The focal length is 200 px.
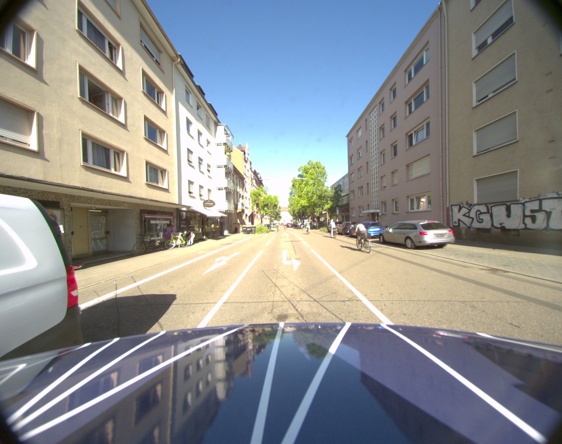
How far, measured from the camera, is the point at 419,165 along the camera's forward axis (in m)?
16.0

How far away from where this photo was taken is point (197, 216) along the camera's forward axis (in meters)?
18.9

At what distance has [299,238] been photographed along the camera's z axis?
19.5 m

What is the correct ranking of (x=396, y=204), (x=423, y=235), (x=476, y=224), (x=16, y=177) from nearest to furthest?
1. (x=16, y=177)
2. (x=423, y=235)
3. (x=476, y=224)
4. (x=396, y=204)

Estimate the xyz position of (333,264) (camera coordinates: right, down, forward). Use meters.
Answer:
(2.04, 1.58, 7.79)

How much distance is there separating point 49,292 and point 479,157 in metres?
16.4

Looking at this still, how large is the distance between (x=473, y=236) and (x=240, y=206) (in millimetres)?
29280

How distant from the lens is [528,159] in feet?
28.6

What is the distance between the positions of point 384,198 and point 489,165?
11.0 m

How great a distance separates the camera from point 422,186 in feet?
50.7

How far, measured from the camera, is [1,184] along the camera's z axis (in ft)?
16.7

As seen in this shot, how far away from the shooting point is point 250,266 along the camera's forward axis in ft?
25.5

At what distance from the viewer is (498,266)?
679 cm

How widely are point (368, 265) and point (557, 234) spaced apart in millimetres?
7792

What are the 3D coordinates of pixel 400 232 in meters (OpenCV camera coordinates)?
(6.69, 0.45, 11.13)

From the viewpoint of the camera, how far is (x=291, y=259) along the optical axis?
8863 mm

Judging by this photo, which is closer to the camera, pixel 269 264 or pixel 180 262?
pixel 269 264

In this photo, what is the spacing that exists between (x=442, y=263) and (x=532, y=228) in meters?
5.17

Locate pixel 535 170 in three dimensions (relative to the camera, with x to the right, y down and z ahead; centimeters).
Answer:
(1095, -232, 852)

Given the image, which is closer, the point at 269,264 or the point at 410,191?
the point at 269,264

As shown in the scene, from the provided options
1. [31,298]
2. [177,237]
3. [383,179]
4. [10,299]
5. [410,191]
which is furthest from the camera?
[383,179]

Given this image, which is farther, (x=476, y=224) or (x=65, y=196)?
(x=476, y=224)

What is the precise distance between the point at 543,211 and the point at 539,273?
4561 mm
